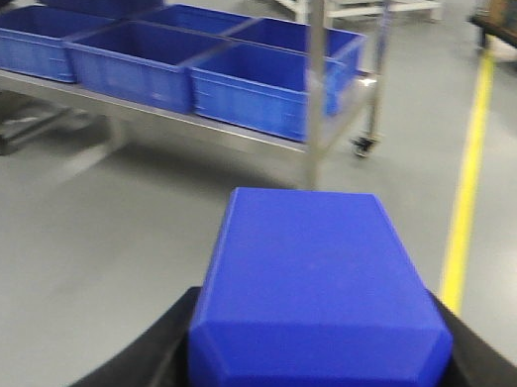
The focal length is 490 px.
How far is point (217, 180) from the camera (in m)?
2.037
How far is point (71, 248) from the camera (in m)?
1.646
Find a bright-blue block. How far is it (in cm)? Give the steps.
Pixel: (318, 333)
Endpoints: (192, 321), (442, 321)
Size in the image = 442 - 192 = 250 px
Actual size: about 4.8 cm
Depth = focal length * actual size / size in the image = 490 * 4.8 / 250 = 9.4 cm
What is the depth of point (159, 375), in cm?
8.2
